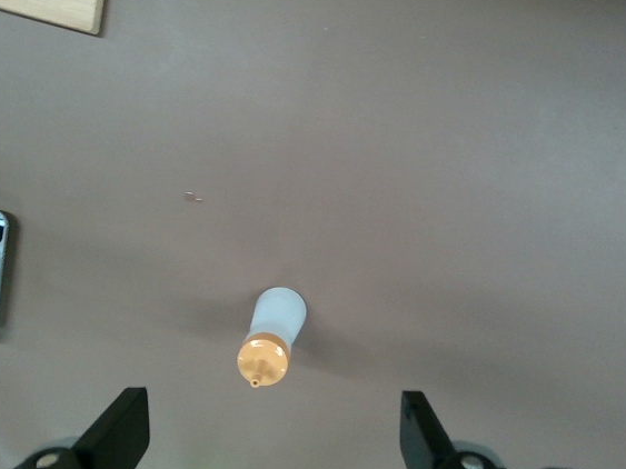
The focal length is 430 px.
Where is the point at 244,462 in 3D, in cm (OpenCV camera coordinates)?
(-10.6, 35.2, 65.1)

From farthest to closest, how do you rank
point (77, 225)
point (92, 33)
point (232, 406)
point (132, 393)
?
point (232, 406) → point (77, 225) → point (92, 33) → point (132, 393)

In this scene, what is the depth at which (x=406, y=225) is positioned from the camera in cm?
56.9

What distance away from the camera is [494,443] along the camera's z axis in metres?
0.621

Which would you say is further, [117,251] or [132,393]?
[117,251]

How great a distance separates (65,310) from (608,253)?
75.6cm

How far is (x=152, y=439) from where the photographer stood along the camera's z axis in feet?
2.138

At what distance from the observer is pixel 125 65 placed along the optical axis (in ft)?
1.802

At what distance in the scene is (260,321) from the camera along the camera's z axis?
1.637ft

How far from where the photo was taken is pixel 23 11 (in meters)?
0.528

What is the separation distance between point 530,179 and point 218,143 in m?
0.404

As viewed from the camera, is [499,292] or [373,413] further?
[373,413]

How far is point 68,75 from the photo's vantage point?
0.555 m

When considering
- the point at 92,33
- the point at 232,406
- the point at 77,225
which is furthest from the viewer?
the point at 232,406

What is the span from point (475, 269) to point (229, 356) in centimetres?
36.4

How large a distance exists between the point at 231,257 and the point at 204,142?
15.7cm

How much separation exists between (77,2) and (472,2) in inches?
18.79

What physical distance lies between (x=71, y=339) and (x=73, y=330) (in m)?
0.015

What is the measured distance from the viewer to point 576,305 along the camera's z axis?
0.577 m

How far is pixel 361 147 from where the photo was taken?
55.3 centimetres

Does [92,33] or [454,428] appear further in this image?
[454,428]

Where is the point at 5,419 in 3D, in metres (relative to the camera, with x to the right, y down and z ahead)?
(-0.484, 0.291, 0.657)

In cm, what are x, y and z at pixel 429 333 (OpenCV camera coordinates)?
(16.2, 13.8, 59.5)
